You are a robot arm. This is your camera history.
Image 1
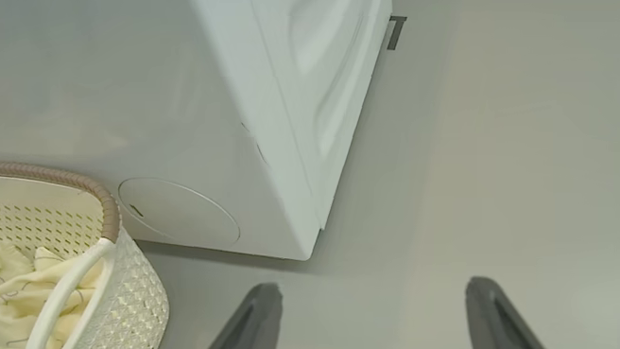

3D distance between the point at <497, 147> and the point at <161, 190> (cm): 35.9
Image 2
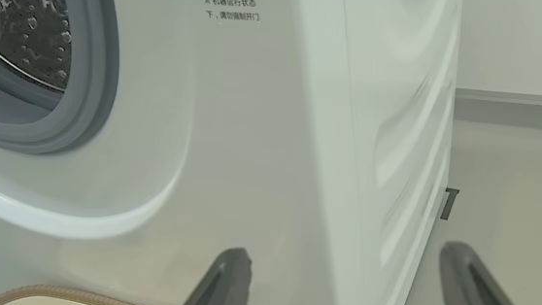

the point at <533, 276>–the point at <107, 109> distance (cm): 55.1
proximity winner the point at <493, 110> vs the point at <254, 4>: point at <254, 4>
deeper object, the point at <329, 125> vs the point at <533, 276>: point at <533, 276>
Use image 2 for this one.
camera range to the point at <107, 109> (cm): 36.6
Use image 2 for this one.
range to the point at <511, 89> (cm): 82.1
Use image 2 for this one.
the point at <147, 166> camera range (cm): 37.6
